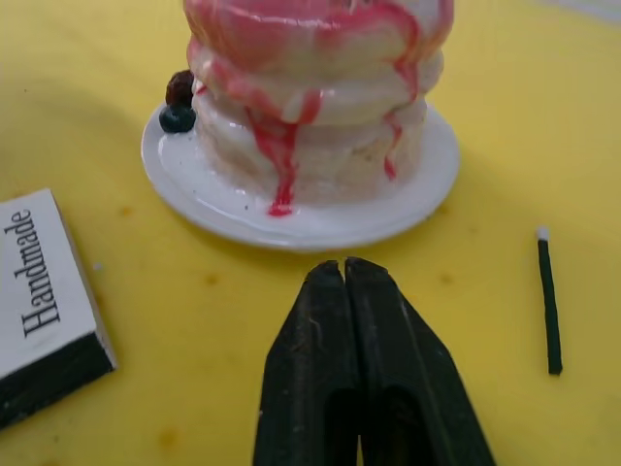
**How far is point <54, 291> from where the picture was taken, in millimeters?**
104 millimeters

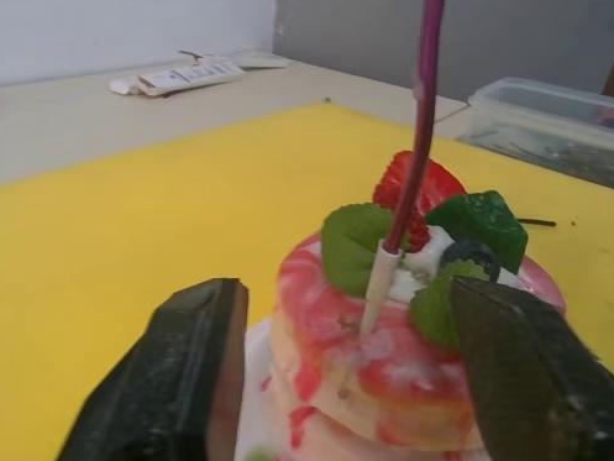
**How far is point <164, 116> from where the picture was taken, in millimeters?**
490 millimeters

